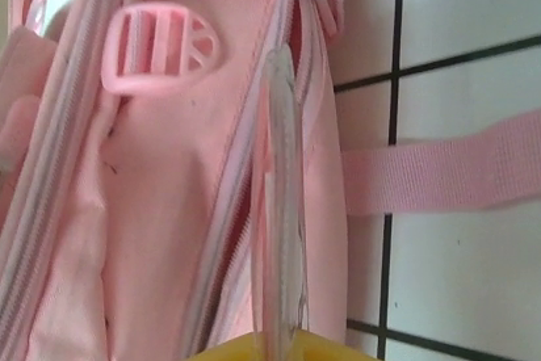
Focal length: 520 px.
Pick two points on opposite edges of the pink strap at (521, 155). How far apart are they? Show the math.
Actual size ~ 2.6 cm
Opposite edges: (511, 118), (532, 196)
Size in the image = sqrt((532 - 511)**2 + (196 - 118)**2) = 81 px
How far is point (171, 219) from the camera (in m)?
0.178
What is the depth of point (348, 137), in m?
0.223
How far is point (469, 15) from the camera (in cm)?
18.3
